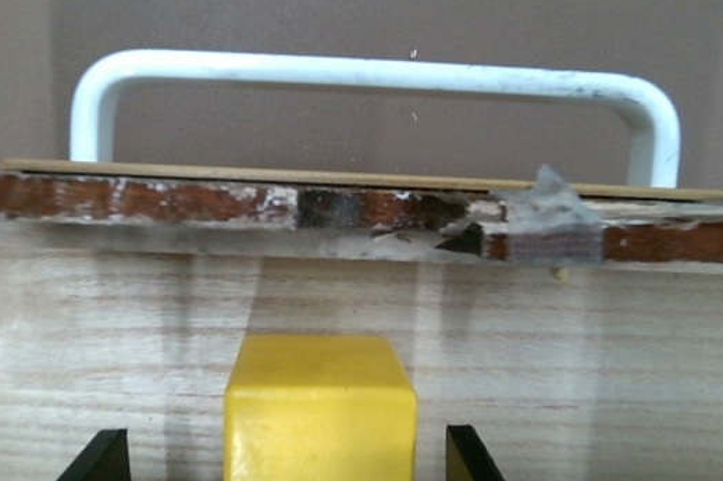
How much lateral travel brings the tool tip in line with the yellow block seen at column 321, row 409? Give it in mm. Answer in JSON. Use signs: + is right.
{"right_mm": 10}

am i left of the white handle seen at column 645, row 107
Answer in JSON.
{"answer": true}

